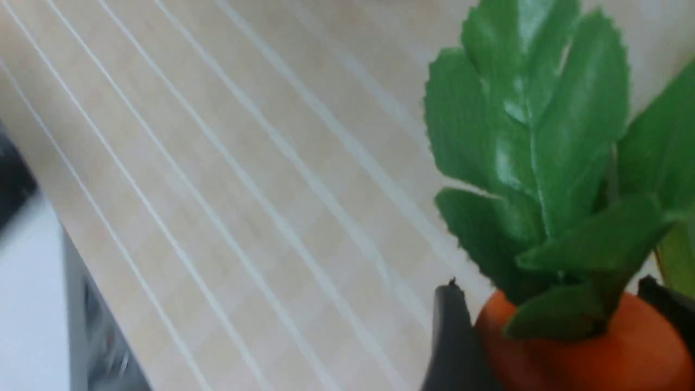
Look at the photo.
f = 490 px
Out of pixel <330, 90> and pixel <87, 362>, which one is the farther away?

pixel <87, 362>

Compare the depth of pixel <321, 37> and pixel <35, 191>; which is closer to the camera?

pixel <321, 37>

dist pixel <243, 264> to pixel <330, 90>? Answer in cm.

approx. 14.8 cm

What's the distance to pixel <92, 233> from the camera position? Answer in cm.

approx. 42.8 cm

